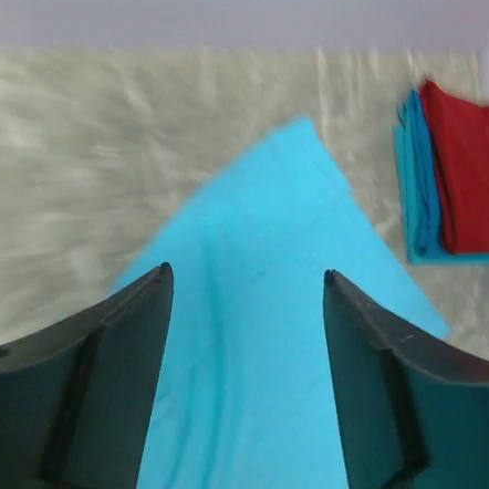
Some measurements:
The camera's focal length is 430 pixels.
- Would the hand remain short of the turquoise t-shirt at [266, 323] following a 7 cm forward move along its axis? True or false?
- True
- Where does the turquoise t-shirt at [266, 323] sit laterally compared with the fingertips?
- Right 0.6 cm
